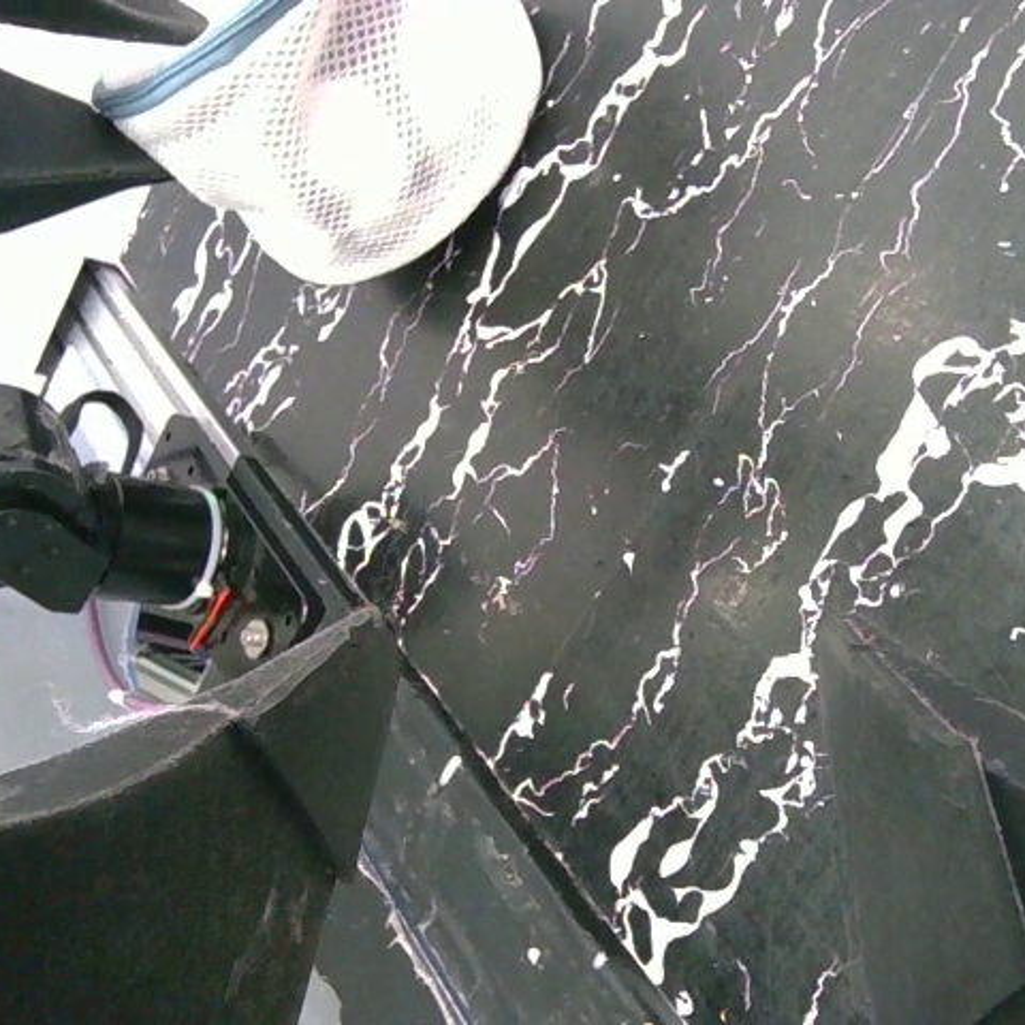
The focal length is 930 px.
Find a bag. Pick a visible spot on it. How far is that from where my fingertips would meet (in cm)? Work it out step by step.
Where the fingertips would meet: at (601, 632), depth ≈ 14.9 cm
Bag: at (332, 118), depth ≈ 32.7 cm
Forward = object depth − fingertip depth = 32.7 − 14.9 = 17.8 cm
Right of the fingertips ≈ -10.6 cm
Down from the fingertips ≈ -16.1 cm
Total distance = √(forward² + right² + down²) = √(17.8² + (-10.6)² + (-16.1)²) = 26.2 cm
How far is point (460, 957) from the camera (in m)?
0.341
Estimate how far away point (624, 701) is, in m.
0.315
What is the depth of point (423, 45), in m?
0.333
